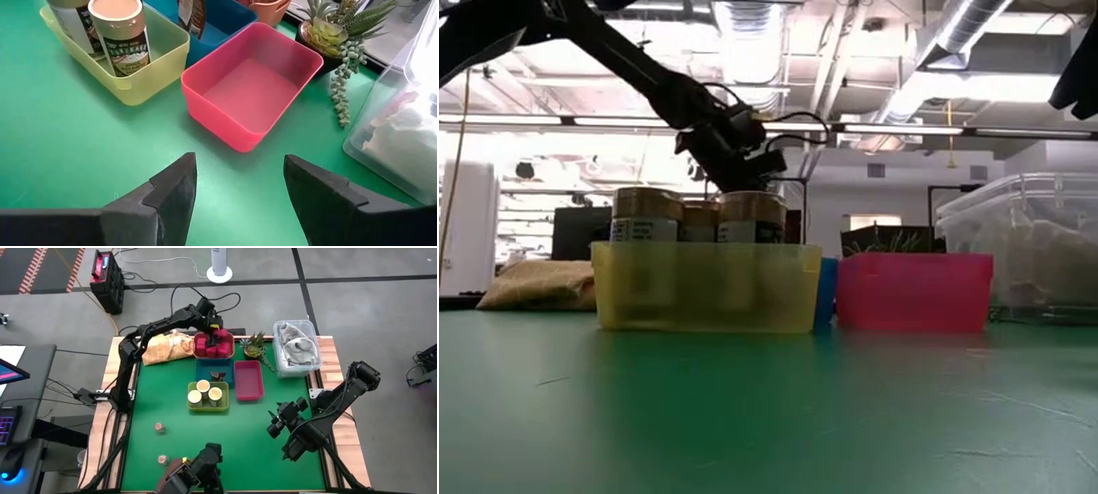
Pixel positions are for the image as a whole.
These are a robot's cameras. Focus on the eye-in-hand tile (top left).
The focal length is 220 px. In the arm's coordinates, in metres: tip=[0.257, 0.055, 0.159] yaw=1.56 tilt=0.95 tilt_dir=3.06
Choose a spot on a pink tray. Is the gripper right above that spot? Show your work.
Pink tray: pixel (249, 96)
Where the gripper would land: (214, 222)
Offset right in the picture ~ 0.051 m
Offset up in the picture ~ 0.186 m
Picture right, in the arm's axes = (cos(yaw), sin(yaw)) = (cos(1.56), sin(1.56)) = (0.011, 1.000)
Picture up, in the arm's axes = (-sin(yaw), cos(yaw)) = (-1.000, 0.011)
Move = offset right * picture right + offset up * picture up = 0.051 * (0.011, 1.000) + 0.186 * (-1.000, 0.011) = (-0.185, 0.053) m
New position = tip + move = (0.257, 0.055) + (-0.185, 0.053) = (0.072, 0.108) m
Distance to move = sqrt((-0.185)**2 + 0.053**2) = 0.192 m
Lined up (within 0.02 m)? 0.192 >= 0.02, so no
